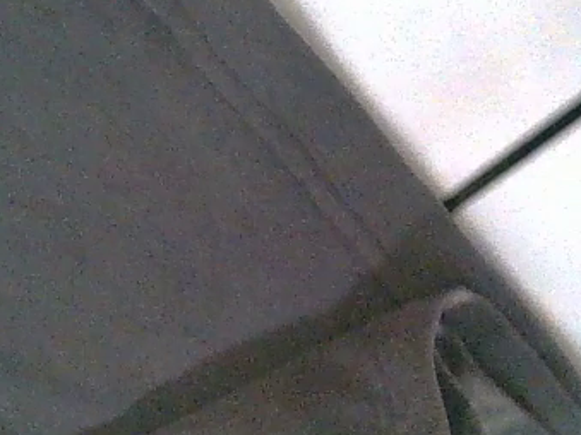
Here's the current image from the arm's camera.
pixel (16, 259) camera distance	7.6 in
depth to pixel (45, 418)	8.4 in
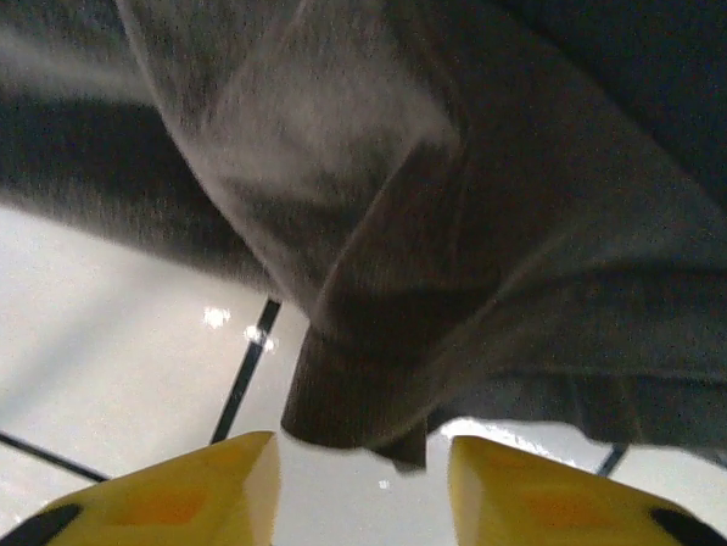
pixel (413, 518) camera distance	5.5 in
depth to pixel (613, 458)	5.1 in
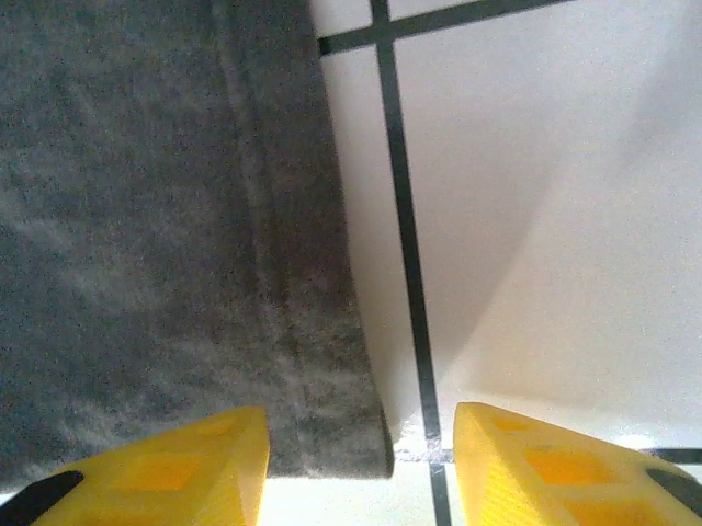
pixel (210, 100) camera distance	3.9 in
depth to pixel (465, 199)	3.7 in
